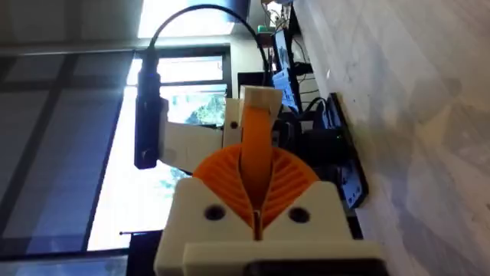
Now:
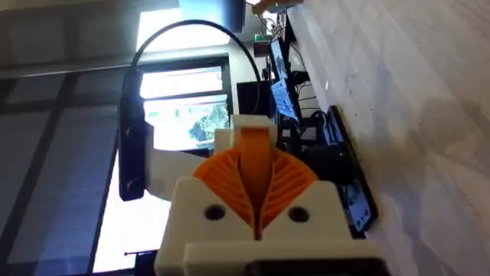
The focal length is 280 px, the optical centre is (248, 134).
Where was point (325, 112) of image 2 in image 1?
[325, 99]
